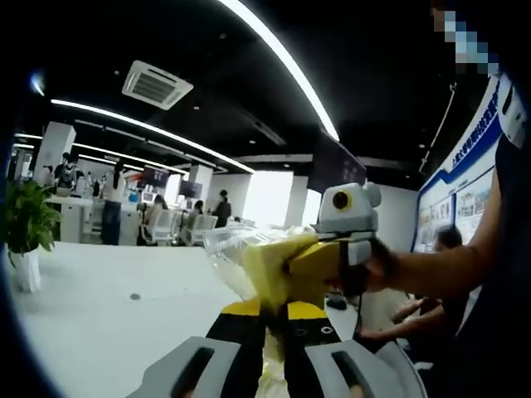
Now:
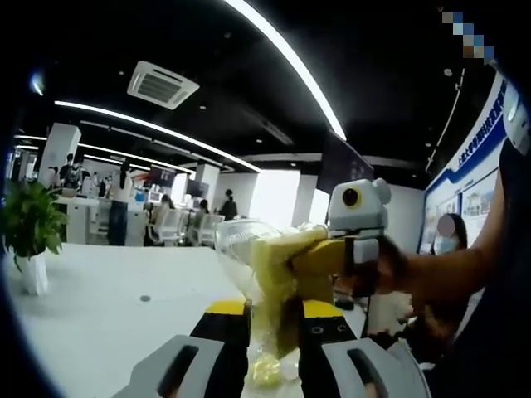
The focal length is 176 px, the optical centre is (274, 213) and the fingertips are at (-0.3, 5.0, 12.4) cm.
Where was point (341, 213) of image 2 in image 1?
[331, 216]
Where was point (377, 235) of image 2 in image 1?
[369, 238]
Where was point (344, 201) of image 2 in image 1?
[335, 204]
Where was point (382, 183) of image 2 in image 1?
[372, 186]
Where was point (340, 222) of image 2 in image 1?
[331, 225]
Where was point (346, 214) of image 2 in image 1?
[336, 217]
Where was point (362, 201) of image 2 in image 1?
[353, 204]
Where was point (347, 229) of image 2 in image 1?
[337, 231]
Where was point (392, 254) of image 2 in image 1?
[383, 255]
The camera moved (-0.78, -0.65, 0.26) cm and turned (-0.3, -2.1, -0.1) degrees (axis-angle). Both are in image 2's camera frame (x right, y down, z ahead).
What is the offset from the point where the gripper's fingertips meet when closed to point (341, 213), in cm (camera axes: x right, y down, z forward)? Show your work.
Match in image 1: (331, 216)
Lens distortion: small
Corrected for the turn = (331, 216) rotated by (0.3, 2.1, 0.1) degrees = (338, 215)
Disparity in x = 338 − 341 = -3 px, too small to triangulate
Depth by eye ≈ 22.8 cm
Right of the camera ≈ 9.2 cm
Down from the camera ≈ 0.0 cm
From the fingertips = (right, down, depth) − fingertips = (9.2, 0.0, 22.8) − (-0.3, 5.0, 12.4) = (9.5, -5.0, 10.4) cm
Between the fingers? no
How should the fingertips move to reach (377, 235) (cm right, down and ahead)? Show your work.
Match in image 1: (369, 238)
Lens distortion: too large to triangulate
Depth by eye ≈ 19.9 cm
Right of the camera ≈ 13.3 cm
Down from the camera ≈ 2.9 cm
From the fingertips = (right, down, depth) − fingertips = (13.3, 2.9, 19.9) − (-0.3, 5.0, 12.4) = (13.6, -2.1, 7.5) cm
Between the fingers? no
